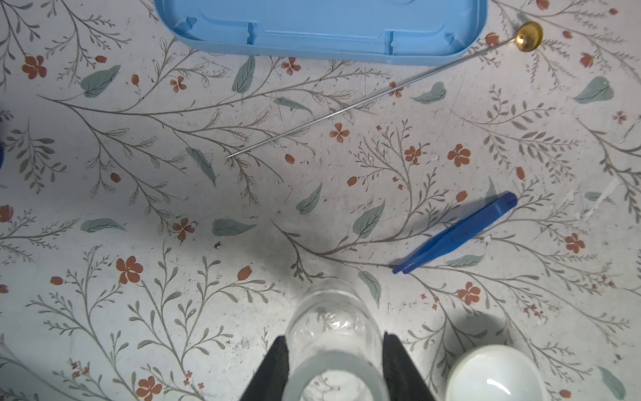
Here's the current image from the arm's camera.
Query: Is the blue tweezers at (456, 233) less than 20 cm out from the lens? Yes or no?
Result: yes
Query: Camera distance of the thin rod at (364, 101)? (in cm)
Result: 19.4 cm
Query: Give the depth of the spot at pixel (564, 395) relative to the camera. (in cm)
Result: 17.4 cm
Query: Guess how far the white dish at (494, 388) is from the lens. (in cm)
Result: 16.3 cm
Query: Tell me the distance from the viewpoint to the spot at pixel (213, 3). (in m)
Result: 0.205 m
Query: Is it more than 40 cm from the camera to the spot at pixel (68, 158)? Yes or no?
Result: no
